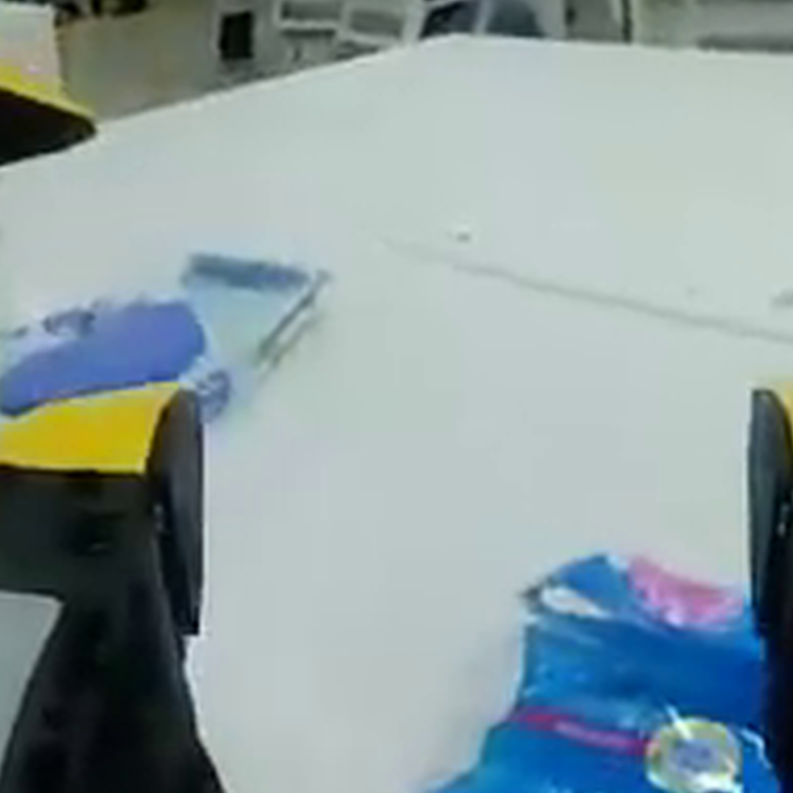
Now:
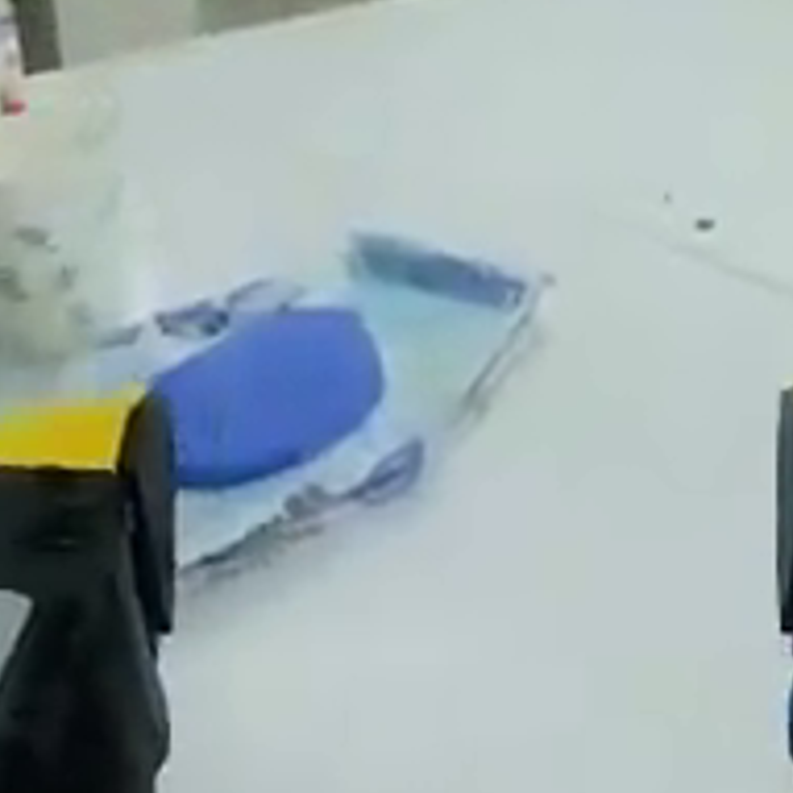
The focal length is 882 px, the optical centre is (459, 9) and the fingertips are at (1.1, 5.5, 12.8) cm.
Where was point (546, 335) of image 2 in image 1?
[334, 318]
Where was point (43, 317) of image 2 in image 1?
out of view
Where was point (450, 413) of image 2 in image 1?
[249, 361]
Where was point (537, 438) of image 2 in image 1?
[347, 416]
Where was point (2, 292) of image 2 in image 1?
out of view
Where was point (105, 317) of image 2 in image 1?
[2, 319]
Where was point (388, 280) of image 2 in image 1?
[212, 282]
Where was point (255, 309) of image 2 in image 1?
[113, 307]
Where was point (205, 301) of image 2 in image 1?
[78, 306]
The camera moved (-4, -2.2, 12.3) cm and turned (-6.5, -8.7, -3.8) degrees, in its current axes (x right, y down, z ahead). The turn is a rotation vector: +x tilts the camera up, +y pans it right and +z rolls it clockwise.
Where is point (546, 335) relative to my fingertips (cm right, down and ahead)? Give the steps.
In image 1: (334, 318)
Lens distortion: noticeable, but triangulation still works here
Without the rotation = (334, 318) rotated by (6.5, 8.7, 3.8) degrees = (455, 203)
Disparity in y = 203 − 335 = -132 px
Pixels from centre = 203 − 9 = 194 px
Depth = (focal length × move down − pixels from centre × move ahead) / disparity = (882 × (-2.2) − 194 × 12.3) / (-132) = (-1940.4 − 2386.2) / (-132) = -4326.6 / (-132) = 32.8 cm
Right of the camera ≈ 3.4 cm
Down from the camera ≈ 12.8 cm
Offset = (right, down, depth) − fingertips = (3.4, 12.8, 32.8) − (1.1, 5.5, 12.8) = (2.3, 7.3, 20.0) cm
Between the fingers? no
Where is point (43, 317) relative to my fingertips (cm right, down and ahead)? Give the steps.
In image 1: out of view, so can't triangulate
Estimated depth ≈ 29.5 cm
Right of the camera ≈ -15.9 cm
Down from the camera ≈ 11.8 cm
Offset = (right, down, depth) − fingertips = (-15.9, 11.8, 29.5) − (1.1, 5.5, 12.8) = (-17.0, 6.3, 16.7) cm
Between the fingers? no
